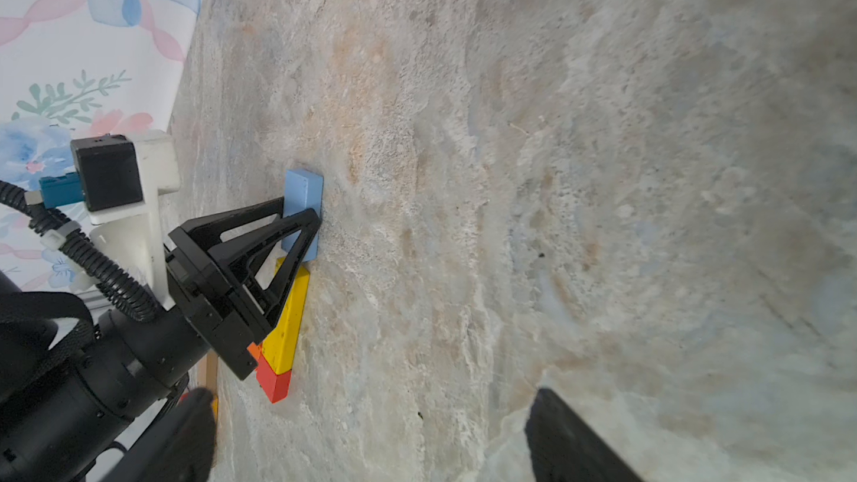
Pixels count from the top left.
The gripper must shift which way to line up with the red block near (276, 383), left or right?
left

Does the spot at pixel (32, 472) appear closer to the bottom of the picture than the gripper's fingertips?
yep

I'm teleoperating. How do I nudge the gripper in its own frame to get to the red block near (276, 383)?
8.6 centimetres left; 20.5 centimetres down; 17.0 centimetres forward

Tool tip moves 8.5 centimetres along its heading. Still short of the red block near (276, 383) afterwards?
yep

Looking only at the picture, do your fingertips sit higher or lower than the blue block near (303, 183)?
lower

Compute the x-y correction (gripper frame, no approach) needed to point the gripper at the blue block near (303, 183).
5.7 centimetres left; 4.6 centimetres down

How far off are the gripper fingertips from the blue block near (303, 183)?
21.9 centimetres

